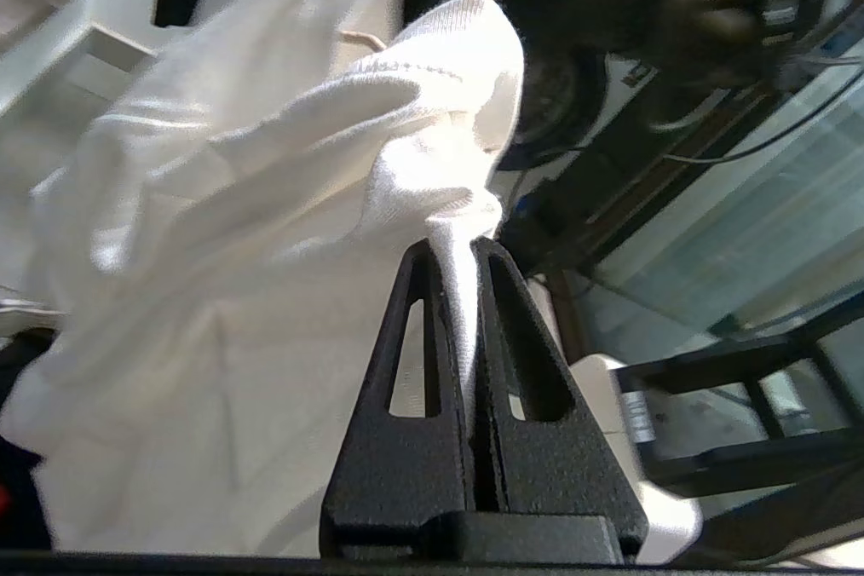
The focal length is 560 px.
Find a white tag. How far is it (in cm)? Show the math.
Position in the image: (636, 415)
Edges: (631, 392), (644, 442)
Size in pixels = √((644 − 631)² + (442 − 392)²) = 52 px
Real size ≈ 3.7 cm
Distance = focal length × real size / size in pixels = 560 × 3.7 / 52 = 39.8 cm
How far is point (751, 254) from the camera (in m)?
1.463
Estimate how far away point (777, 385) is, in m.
0.402
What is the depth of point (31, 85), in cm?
114.5
